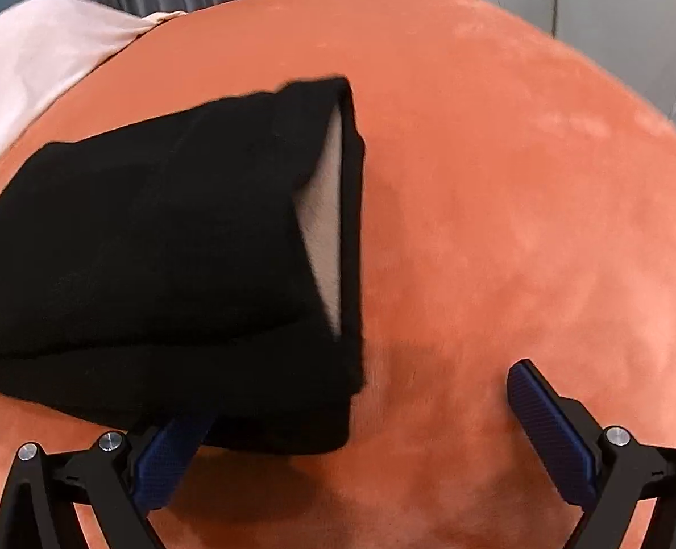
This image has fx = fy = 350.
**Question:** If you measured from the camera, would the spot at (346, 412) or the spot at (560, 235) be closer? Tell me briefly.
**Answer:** the spot at (346, 412)

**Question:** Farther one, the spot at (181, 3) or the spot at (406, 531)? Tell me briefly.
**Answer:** The spot at (181, 3) lies farther out.

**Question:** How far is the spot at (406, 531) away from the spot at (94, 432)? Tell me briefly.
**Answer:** They're about 12.7 centimetres apart.

